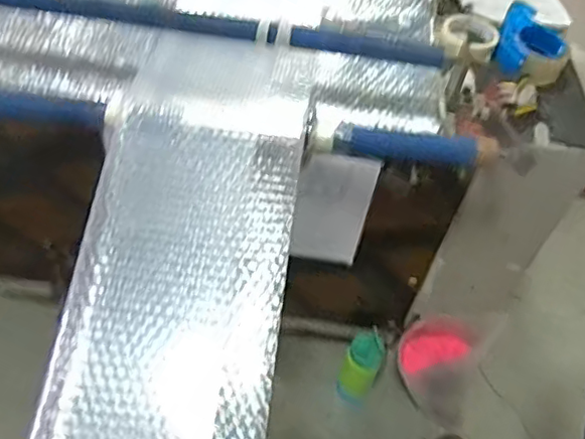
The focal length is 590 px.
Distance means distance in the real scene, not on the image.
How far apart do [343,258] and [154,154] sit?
47.8 cm

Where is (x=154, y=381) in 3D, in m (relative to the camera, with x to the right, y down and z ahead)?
(-0.140, 0.159, 0.625)

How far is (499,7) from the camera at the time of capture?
3.562 ft

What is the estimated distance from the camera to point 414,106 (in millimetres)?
870

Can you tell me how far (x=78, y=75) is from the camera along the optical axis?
0.87 metres

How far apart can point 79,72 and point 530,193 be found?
2.435ft

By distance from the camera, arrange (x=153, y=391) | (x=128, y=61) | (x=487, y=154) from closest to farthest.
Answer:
1. (x=153, y=391)
2. (x=487, y=154)
3. (x=128, y=61)

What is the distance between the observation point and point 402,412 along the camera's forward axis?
1.31 meters

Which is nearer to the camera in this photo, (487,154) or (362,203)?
(487,154)

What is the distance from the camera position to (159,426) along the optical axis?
616 millimetres

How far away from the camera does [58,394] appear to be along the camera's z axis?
0.61 metres

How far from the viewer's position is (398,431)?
130.2 centimetres

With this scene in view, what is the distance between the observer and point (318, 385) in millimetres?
1330

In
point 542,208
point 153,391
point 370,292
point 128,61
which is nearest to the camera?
point 153,391

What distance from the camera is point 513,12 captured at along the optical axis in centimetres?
94.6

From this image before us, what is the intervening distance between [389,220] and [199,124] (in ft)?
1.45

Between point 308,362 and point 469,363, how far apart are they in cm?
34.0

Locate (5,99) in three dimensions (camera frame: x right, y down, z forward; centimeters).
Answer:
(-42.8, -18.3, 86.3)

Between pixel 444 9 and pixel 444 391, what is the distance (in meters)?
0.78

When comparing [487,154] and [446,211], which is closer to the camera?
[487,154]

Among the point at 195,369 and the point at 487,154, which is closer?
the point at 195,369

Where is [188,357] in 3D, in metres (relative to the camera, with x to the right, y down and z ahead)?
(-0.106, 0.138, 0.631)

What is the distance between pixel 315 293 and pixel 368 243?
0.967 feet
